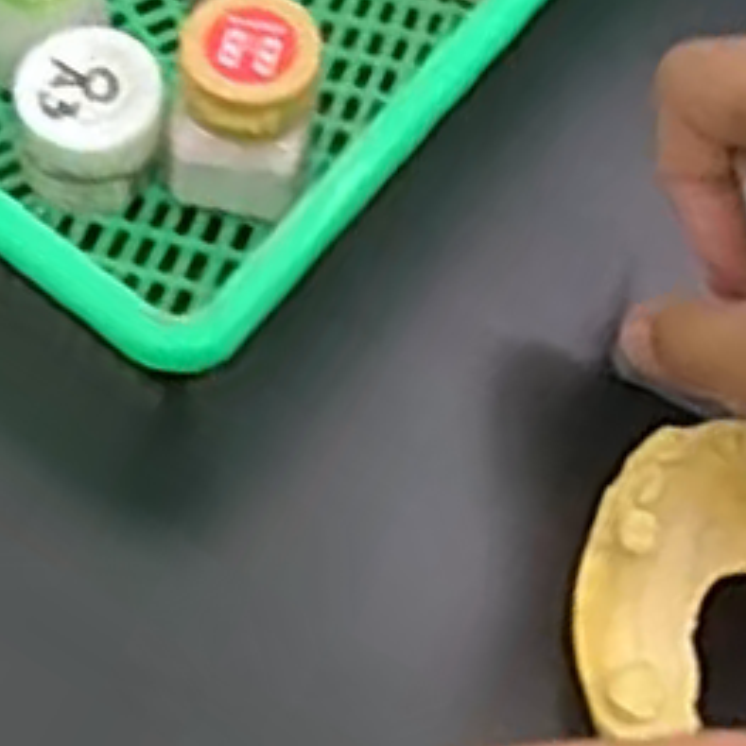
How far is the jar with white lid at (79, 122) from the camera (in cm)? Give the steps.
Endpoints: (88, 25), (89, 217)
Physical span ≈ 4.2 cm
Apparent span = √((89 − 88)² + (217 − 25)²) = 192 px
Focal length ≈ 1650 px
Distance = focal length × physical span ÷ apparent span = 1650 × 4.2 ÷ 192 = 36.1 cm
